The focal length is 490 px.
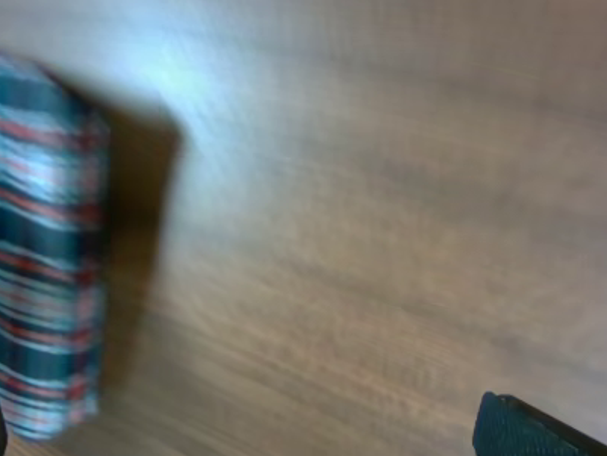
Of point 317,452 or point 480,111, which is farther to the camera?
point 317,452

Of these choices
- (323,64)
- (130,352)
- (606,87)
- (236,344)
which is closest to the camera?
(606,87)

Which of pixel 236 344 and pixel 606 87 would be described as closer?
pixel 606 87

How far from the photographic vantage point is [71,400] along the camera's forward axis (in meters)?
0.27

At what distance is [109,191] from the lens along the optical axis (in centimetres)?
28.9

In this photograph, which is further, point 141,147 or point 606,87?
point 141,147

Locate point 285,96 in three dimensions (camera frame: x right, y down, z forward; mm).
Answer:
(-10, -68, 256)

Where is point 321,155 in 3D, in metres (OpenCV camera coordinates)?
(0.008, -0.037, 0.253)

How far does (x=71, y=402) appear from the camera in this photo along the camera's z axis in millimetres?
270

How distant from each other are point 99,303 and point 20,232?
0.189 feet

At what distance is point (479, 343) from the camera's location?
0.24 meters

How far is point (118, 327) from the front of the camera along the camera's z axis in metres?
0.29

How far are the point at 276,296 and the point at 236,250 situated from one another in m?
0.03

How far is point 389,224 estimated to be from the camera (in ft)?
0.81

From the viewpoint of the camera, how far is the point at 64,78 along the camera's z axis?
0.960 ft

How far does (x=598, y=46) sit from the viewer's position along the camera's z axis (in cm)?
21.8

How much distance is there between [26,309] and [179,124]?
0.434 feet

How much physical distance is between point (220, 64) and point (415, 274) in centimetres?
15.0

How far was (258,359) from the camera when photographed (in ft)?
0.89

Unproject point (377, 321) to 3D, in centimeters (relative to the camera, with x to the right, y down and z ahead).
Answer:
(3.6, 4.7, 25.1)

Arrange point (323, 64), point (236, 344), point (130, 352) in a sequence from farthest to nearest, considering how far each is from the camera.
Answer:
point (130, 352), point (236, 344), point (323, 64)

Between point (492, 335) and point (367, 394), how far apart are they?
0.07 meters
